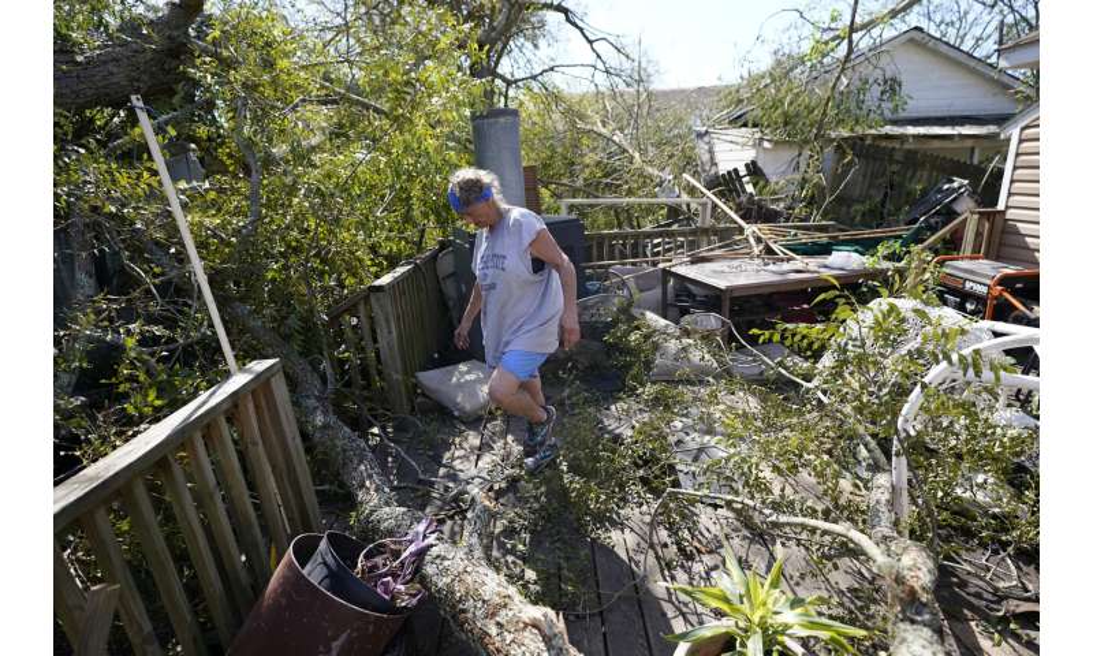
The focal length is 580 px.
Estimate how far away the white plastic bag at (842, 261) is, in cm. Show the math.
Endpoints: (825, 260), (865, 261)
Physical size ≈ 37.1 cm
Size in the image = √((865 - 825)² + (261 - 260)²) = 40 px
Depth = focal length · physical size / size in the image = 580 · 37.1 / 40 = 538.0 cm
